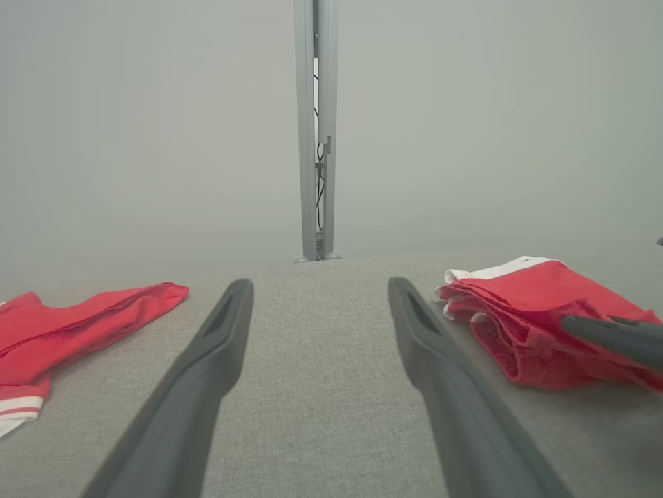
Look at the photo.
The depth of the surface at (224, 133) exceeds that of the surface at (389, 472) by 44 cm.
Of the surface at (537, 126) and the surface at (157, 97), the one sitting further away is the surface at (537, 126).
As far as I can tell, the surface at (47, 446) is 21 cm from the camera.
